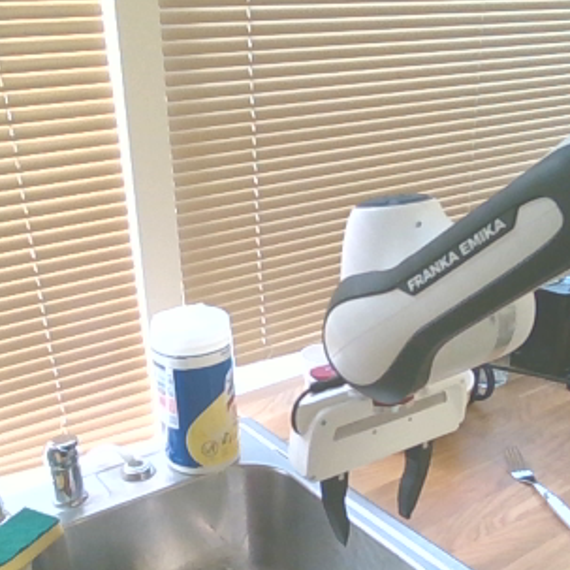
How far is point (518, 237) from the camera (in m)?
0.439
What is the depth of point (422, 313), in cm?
50.0
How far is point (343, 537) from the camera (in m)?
0.758
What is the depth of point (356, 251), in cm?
64.3
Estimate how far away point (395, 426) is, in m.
0.727
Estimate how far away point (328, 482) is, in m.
0.737
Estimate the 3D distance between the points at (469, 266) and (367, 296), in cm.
8.5
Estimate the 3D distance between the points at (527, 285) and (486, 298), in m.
0.027
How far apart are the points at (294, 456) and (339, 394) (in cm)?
7.3
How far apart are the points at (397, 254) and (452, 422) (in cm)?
22.6
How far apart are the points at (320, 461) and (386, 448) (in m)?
0.079
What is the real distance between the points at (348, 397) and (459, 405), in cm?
14.3
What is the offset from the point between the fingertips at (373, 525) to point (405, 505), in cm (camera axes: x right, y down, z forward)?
3.7, -2.0, 1.0
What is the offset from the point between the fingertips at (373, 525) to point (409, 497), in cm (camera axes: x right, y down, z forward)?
3.8, -3.0, 0.1
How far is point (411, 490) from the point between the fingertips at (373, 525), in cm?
5.5
